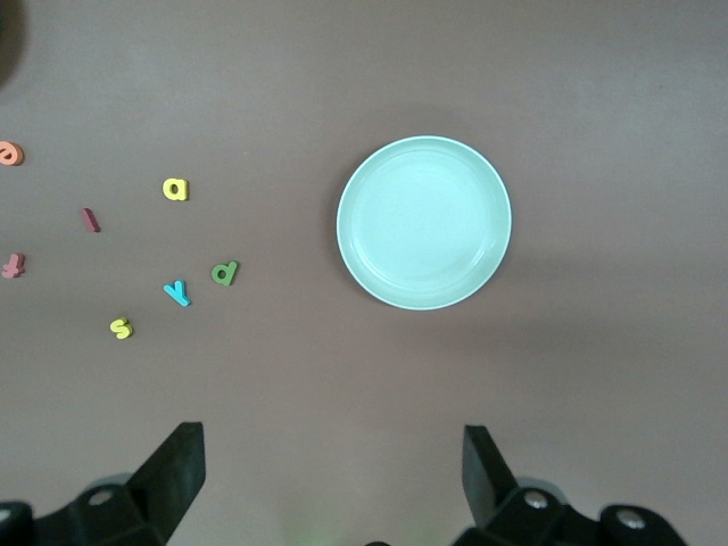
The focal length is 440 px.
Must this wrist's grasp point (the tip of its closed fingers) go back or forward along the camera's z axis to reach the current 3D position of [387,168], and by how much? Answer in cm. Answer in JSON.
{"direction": "forward", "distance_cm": 33.5}

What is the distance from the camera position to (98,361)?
1.862 ft

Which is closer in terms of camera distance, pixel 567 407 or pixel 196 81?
pixel 196 81

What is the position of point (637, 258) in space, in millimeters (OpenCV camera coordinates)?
(334, -20, 538)

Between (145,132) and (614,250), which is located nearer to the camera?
(145,132)

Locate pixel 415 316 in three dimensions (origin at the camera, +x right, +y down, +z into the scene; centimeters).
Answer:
(6.1, 5.3, 55.5)

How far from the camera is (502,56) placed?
1.569ft

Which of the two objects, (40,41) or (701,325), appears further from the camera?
(701,325)

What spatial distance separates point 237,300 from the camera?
548 mm

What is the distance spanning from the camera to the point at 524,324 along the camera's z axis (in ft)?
1.834

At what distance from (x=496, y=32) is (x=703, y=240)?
35.5 cm

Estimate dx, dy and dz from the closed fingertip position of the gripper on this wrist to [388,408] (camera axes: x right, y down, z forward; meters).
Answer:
(0.040, 0.120, 0.426)

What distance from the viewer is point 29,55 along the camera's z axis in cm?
47.3

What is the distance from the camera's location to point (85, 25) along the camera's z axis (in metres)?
0.466

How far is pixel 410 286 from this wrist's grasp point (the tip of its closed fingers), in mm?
379

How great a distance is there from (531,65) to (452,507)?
1.941ft

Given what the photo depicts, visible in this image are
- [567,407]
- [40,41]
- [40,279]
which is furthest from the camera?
[567,407]

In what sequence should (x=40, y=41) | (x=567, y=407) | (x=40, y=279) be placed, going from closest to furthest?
(x=40, y=41), (x=40, y=279), (x=567, y=407)

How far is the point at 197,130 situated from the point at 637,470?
2.413ft

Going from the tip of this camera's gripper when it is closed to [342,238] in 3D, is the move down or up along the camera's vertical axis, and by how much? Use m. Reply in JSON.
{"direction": "up", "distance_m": 0.101}

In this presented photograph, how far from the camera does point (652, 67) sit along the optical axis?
1.584 ft

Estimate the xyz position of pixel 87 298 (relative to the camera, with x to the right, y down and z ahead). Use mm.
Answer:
(-349, 30, 545)

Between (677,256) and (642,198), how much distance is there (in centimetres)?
9.0

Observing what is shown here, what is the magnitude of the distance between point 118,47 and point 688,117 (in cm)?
63.9

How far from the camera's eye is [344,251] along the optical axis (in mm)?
506

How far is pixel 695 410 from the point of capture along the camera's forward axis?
23.39 inches

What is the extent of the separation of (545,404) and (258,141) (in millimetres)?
496
